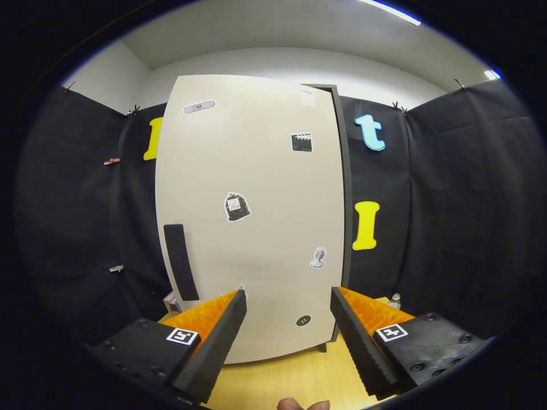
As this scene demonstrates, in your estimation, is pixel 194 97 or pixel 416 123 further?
pixel 416 123

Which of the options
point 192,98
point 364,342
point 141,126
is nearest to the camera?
point 364,342

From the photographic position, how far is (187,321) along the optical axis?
0.277ft

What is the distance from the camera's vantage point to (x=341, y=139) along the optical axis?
361 millimetres

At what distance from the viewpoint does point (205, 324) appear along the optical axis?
8.5 cm

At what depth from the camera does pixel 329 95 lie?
35.6cm

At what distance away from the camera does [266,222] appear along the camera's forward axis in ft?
1.013

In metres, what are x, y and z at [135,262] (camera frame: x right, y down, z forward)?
(-0.816, 0.369, 0.818)

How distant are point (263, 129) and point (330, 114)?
0.556ft

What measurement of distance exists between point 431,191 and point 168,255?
1.108m

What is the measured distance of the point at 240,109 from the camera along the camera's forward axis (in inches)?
11.30

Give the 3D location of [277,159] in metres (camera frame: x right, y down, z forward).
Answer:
(0.006, -0.090, 0.314)

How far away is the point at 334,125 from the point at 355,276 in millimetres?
915

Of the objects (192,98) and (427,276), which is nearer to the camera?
(192,98)

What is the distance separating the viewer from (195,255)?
0.265 m

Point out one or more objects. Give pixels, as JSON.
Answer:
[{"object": "pale wooden floor", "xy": [288, 381]}, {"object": "ceiling strip light", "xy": [390, 9]}]

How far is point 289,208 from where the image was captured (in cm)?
32.3

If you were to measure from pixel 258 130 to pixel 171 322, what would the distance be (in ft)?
1.054
